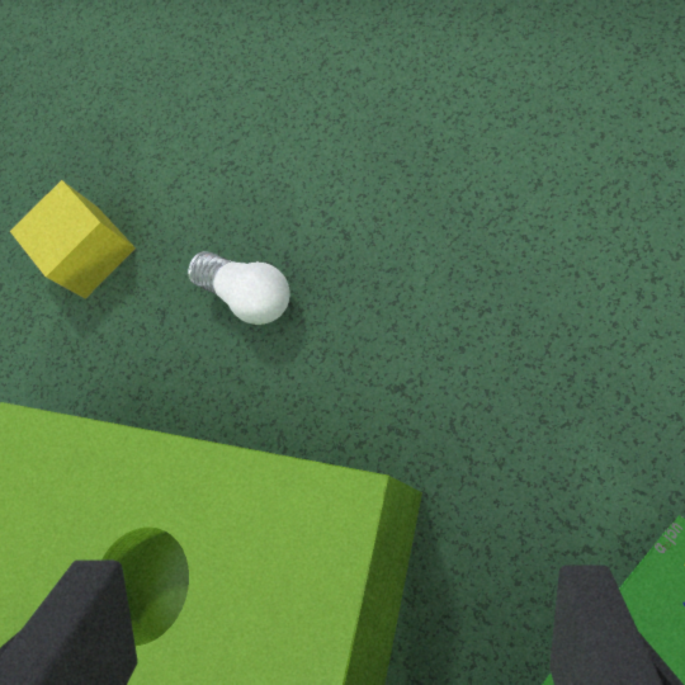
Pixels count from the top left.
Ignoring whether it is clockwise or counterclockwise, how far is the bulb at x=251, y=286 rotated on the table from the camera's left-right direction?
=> 31°
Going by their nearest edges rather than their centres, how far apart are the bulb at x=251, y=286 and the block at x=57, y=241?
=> 55 mm
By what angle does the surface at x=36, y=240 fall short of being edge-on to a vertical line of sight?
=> 90°
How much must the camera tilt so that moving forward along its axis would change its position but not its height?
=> 61°
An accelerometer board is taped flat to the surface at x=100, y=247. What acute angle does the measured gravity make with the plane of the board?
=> 0°
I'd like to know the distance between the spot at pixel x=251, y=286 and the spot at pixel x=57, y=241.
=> 113 mm
